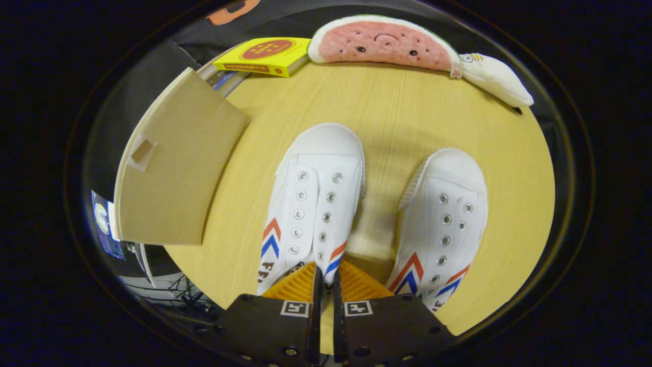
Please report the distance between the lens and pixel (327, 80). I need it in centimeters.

The camera is 24.1 cm from pixel (327, 80).

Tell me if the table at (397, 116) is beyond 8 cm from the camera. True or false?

True

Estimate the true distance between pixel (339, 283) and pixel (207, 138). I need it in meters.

About 0.261 m, straight-line.

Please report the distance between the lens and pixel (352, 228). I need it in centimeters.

Roughly 16.1 cm.

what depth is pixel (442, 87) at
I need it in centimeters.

19.3 cm or so.

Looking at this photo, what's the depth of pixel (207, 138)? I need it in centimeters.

Pixel (207, 138) sits about 18.0 cm away.

